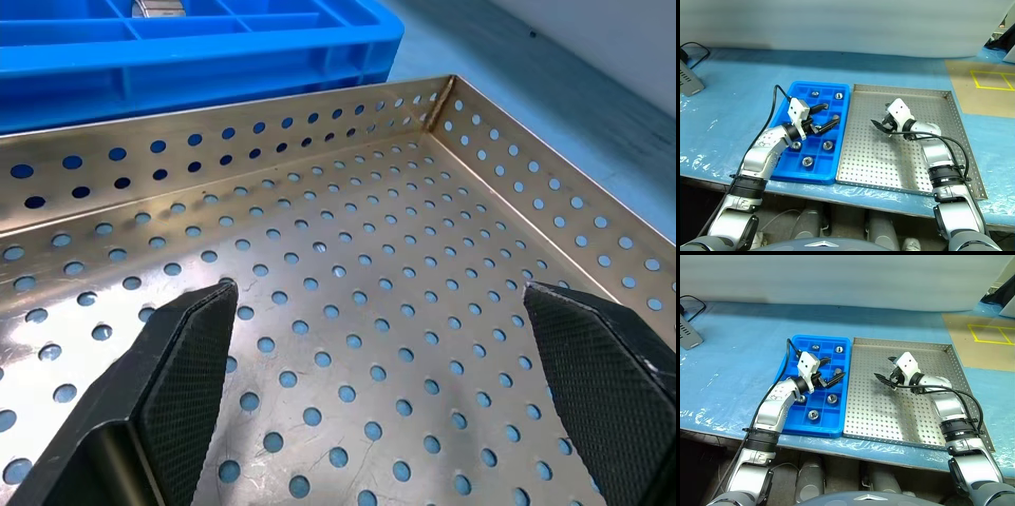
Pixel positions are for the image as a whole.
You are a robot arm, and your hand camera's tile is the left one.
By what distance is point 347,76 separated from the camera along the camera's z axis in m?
0.20

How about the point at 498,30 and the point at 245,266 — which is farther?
the point at 498,30

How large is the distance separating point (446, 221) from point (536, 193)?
0.06 metres

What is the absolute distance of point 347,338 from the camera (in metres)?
0.16

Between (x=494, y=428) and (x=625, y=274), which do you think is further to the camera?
(x=625, y=274)

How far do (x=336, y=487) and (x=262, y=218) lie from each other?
4.31 inches

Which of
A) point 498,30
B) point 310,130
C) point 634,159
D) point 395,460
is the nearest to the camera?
point 395,460

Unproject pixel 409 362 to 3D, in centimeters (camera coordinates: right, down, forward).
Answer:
(3.0, 4.0, 15.8)

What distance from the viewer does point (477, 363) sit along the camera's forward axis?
16.5cm

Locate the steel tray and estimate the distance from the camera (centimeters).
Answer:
(349,348), 15.5 centimeters

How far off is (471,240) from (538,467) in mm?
106

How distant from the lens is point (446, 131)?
0.848ft

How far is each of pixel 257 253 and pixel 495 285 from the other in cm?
11.1

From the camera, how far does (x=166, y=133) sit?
0.509 feet

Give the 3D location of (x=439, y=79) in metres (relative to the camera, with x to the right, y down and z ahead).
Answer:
(0.062, -0.100, 0.235)

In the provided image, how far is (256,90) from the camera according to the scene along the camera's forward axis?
17.8cm

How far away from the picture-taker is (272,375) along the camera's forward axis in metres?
0.14

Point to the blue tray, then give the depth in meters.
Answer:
(211, 58), 0.152 meters

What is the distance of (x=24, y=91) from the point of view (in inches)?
5.01
